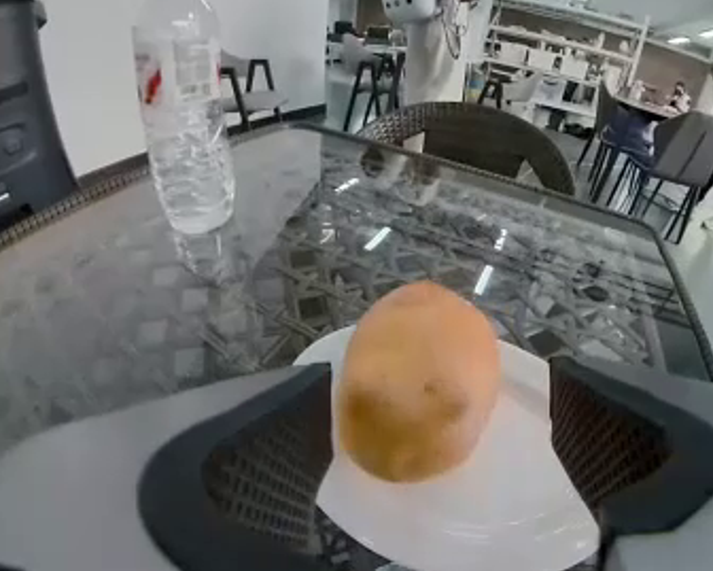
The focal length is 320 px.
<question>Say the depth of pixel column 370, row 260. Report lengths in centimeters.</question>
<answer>28.3 cm</answer>
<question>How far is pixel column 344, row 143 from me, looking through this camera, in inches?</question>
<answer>18.6 in</answer>
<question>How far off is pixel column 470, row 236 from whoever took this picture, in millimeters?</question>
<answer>309 mm</answer>
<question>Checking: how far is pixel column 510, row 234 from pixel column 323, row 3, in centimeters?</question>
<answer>303.9 cm</answer>
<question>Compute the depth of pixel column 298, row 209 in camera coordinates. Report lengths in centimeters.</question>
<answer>33.4 cm</answer>
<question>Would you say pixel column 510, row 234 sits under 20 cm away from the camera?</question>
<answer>No</answer>
